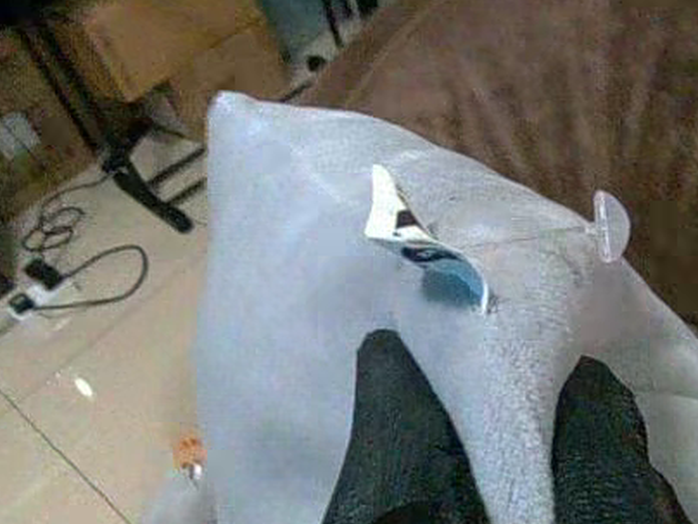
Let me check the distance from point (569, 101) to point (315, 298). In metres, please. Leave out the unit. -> 0.509
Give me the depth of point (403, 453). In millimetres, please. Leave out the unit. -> 62
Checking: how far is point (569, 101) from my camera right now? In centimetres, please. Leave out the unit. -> 59.0
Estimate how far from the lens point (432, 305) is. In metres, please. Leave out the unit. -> 0.076
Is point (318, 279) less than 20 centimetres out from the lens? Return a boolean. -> True
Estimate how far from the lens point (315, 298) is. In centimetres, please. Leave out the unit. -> 14.2
